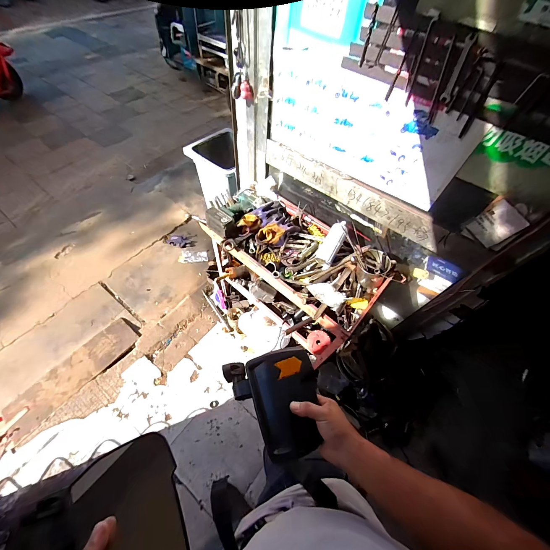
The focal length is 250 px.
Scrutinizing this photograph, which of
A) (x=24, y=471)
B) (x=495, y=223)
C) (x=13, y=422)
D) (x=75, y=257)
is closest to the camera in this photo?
(x=495, y=223)

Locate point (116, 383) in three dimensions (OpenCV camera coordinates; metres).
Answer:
(-0.852, 0.584, 1.337)

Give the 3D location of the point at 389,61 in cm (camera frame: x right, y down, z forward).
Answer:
(28.0, -52.2, 61.1)

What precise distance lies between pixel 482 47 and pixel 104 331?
1.943 m

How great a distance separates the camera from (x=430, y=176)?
0.720m

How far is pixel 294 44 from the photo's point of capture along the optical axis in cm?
71.4

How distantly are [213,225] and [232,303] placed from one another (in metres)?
0.634

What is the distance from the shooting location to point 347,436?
0.418m

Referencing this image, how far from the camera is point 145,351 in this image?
4.699 ft

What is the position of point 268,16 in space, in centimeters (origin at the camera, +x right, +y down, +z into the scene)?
(-1.7, -72.5, 70.0)

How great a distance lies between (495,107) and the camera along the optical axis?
1.805 ft

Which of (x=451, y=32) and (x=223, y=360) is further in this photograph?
(x=223, y=360)

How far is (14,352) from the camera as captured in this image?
4.769ft

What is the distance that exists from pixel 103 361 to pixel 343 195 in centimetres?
153.4

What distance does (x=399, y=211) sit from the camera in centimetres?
85.2

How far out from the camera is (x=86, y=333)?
59.52 inches

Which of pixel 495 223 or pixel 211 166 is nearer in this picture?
pixel 495 223

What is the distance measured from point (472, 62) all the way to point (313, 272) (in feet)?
2.209

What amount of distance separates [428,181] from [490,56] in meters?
0.282

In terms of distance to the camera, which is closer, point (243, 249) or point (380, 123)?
point (380, 123)

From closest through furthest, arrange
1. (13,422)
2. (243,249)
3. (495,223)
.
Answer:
1. (495,223)
2. (243,249)
3. (13,422)

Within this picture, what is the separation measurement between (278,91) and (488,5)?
1.781 ft

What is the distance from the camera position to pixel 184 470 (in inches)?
45.43
